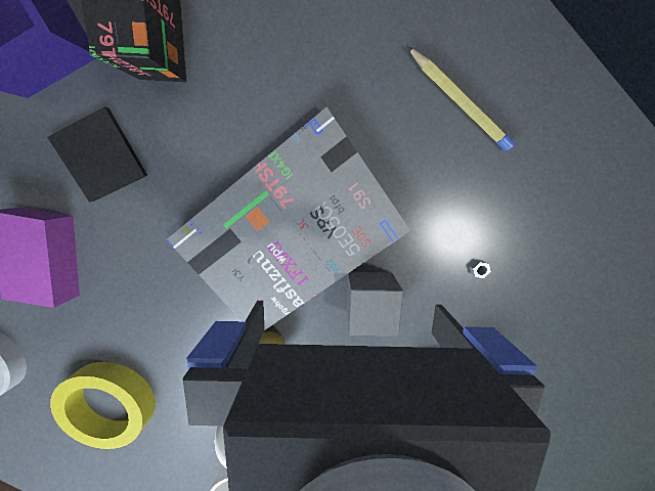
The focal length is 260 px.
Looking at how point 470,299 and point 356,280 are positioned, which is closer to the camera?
point 356,280

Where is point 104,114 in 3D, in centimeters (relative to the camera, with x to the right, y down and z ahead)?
(-20.6, -12.2, 23.9)

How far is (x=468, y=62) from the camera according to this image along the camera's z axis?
22.9 cm

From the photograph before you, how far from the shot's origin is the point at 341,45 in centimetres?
22.7

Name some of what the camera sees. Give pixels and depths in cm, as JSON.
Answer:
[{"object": "tile", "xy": [97, 154], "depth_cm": 24.9}, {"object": "pencil", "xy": [462, 100], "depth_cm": 22.8}, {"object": "block", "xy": [374, 304], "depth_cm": 23.8}, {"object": "box", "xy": [137, 37], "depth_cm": 18.4}, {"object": "book", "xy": [291, 224], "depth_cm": 24.9}, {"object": "nut", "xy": [482, 272], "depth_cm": 27.4}]

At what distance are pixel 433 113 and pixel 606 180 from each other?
0.184m

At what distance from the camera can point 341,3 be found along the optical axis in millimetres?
219

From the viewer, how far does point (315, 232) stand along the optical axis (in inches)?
9.86

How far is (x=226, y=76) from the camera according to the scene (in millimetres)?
235

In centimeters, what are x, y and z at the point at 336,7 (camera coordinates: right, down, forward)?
(0.7, -20.3, 22.0)

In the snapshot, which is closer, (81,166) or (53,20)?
(53,20)

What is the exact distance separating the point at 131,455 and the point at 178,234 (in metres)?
0.341

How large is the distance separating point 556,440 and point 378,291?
34.5 centimetres

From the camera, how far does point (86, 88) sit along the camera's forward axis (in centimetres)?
23.9

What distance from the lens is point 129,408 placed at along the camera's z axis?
0.999 feet

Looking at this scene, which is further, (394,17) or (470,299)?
(470,299)

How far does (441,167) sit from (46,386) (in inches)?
21.21

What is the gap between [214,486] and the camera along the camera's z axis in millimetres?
264
